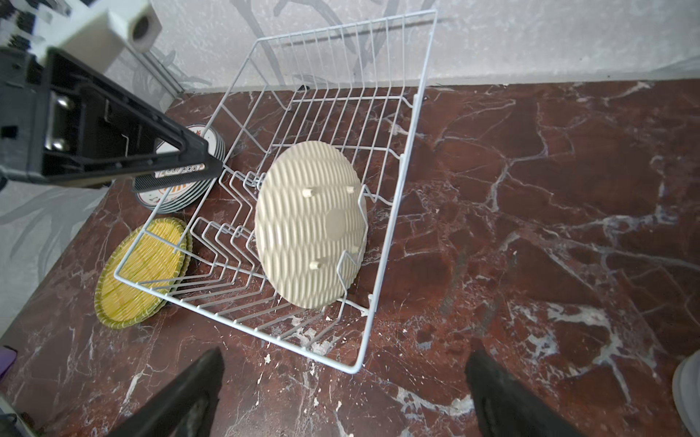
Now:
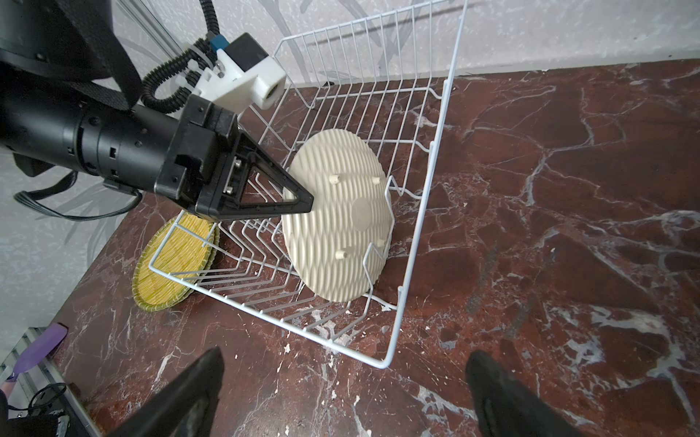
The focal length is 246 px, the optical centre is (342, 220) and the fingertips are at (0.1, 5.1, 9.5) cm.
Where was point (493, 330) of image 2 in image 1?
[464, 329]
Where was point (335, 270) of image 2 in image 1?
[310, 280]
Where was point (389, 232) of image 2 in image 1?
[363, 239]
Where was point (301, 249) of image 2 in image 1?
[275, 263]
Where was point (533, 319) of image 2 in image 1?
[498, 318]
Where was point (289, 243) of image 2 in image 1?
[263, 257]
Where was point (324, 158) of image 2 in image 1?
[297, 172]
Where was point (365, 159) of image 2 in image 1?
[339, 169]
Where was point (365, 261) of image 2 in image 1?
[339, 268]
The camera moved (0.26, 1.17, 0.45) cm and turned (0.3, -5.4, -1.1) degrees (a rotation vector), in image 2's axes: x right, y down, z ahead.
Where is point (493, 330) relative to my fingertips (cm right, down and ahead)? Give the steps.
Same point in image 1: (464, 329)
Lens distortion: small
With the camera's turn undone = (464, 329) rotated by (-0.3, 5.4, 1.1) degrees = (492, 339)
Disparity in y = 339 - 330 = 9 px, too small to triangulate
Depth by eye ≈ 26.2 cm
Right of the camera ≈ 16.2 cm
Down from the camera ≈ 10.9 cm
From the fingertips = (right, down, depth) - fingertips = (16.2, 10.9, 26.2) - (0.1, 5.1, 9.5) = (16.1, 5.8, 16.7) cm
Between the fingers? no
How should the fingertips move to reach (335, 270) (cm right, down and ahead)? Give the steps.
Same point in image 1: (310, 280)
Lens distortion: small, but non-square pixels can throw off triangulation
Depth by eye ≈ 25.1 cm
Right of the camera ≈ -0.7 cm
Down from the camera ≈ 4.8 cm
From the fingertips = (right, down, depth) - fingertips = (-0.7, 4.8, 25.1) - (0.1, 5.1, 9.5) = (-0.8, -0.3, 15.6) cm
Between the fingers? no
